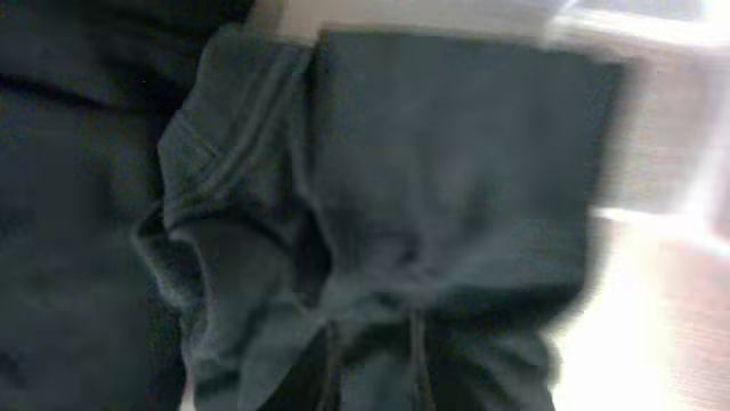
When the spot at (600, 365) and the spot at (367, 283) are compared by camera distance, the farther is the spot at (600, 365).
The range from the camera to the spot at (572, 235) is 5.4in.
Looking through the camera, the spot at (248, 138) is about 5.4in away.
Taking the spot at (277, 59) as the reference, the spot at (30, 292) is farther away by 1.1in.
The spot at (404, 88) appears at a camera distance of 5.2in.
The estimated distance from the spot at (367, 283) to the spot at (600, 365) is 4.8in.
